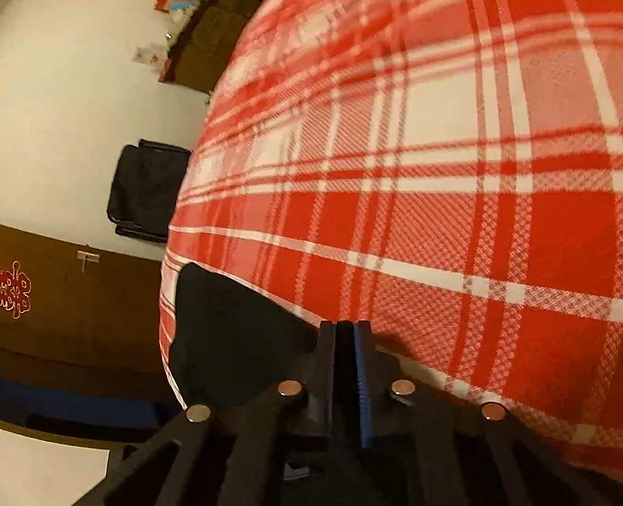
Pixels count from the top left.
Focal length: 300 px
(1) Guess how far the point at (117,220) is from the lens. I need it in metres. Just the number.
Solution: 1.548
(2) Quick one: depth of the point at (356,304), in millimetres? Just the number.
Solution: 137
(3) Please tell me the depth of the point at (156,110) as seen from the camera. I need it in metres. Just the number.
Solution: 1.561
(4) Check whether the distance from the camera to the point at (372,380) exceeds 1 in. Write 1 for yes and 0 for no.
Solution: 1
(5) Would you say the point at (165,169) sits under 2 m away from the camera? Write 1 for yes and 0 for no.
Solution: 1
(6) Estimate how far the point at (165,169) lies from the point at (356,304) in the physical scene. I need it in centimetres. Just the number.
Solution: 172.8
